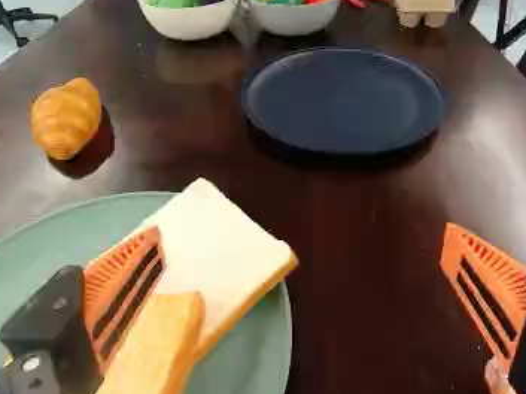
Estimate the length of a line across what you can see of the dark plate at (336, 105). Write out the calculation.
Physical size ≈ 24.1 cm
Edge pixels: (242, 102), (444, 110)
Apparent size = √((444 − 242)² + (110 − 102)²) = 202 px
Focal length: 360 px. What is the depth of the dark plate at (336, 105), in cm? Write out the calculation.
Distance from the camera = focal length × physical size / apparent size = 360 × 24.1 / 202 = 43.0 cm
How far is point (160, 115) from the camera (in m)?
0.439
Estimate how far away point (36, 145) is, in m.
0.394
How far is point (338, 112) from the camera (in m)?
0.427
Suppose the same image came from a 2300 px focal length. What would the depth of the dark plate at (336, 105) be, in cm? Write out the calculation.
Distance from the camera = focal length × physical size / apparent size = 2300 × 24.1 / 202 = 274.4 cm
